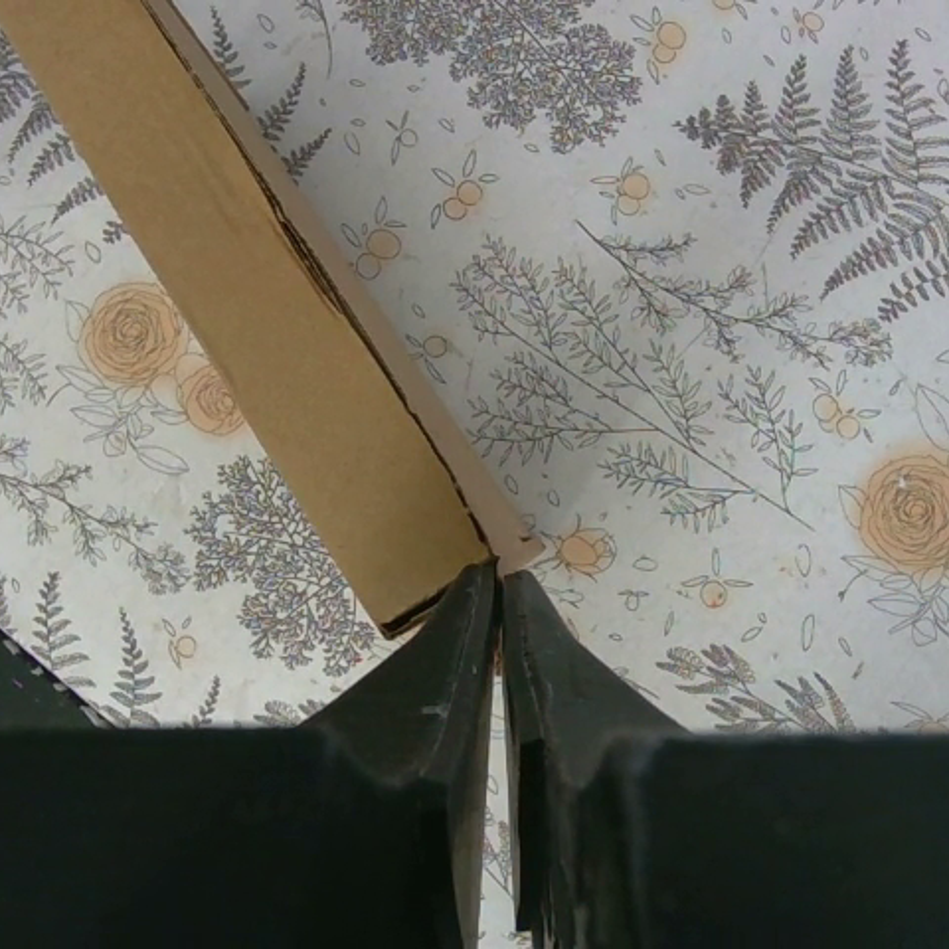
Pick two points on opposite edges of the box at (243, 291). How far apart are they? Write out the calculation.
Real span ≈ 3.4 cm
Opposite edges: (192, 327), (326, 235)
Apparent span = sqrt((326 - 192)^2 + (327 - 235)^2) = 163 px
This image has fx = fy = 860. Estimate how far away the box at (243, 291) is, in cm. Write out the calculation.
Distance = focal length * real span / apparent span = 860 * 3.4 / 163 = 17.9 cm
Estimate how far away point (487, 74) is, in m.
0.32
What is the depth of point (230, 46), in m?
0.32
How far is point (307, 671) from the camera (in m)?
0.30
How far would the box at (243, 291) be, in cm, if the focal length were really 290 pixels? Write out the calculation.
Distance = focal length * real span / apparent span = 290 * 3.4 / 163 = 6.0 cm
